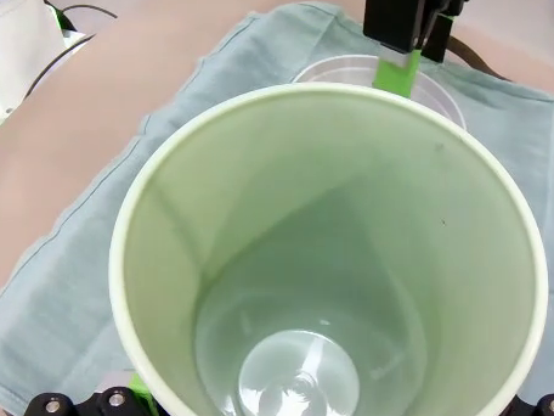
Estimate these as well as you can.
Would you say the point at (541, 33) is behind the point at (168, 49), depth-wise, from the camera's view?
Yes.
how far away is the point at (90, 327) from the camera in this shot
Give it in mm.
229 mm.
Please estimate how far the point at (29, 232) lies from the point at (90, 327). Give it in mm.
87 mm.
